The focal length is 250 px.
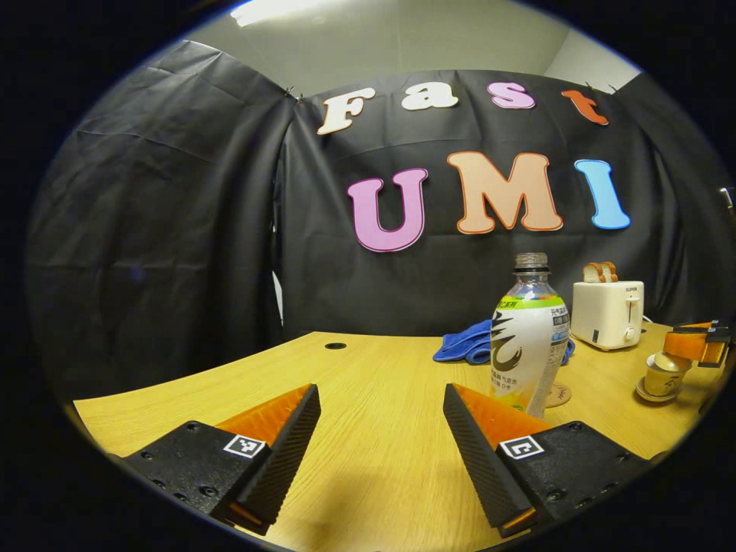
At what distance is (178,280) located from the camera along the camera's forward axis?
54.5 centimetres

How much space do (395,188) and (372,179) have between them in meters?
0.102

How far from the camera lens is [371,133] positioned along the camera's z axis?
0.838 meters

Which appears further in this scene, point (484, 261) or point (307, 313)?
point (307, 313)

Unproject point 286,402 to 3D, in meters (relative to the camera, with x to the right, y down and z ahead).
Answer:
(-0.048, 0.080, 0.117)

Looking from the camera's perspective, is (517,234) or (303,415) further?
(517,234)

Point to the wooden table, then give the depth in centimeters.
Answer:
(369, 383), 37.7 centimeters

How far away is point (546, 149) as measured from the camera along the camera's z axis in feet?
1.933

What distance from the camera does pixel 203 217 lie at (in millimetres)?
615

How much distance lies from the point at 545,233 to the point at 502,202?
0.182 metres

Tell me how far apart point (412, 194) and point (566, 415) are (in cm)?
78.2

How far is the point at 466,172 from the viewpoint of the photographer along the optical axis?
2.240 ft

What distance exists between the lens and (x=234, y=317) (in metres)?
0.682

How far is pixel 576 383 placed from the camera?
0.800ft

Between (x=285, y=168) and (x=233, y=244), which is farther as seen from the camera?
(x=285, y=168)

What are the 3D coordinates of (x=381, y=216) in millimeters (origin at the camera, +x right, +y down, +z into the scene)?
(44, -233, 823)

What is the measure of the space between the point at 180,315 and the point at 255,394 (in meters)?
0.427

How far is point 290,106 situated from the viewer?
0.946 m
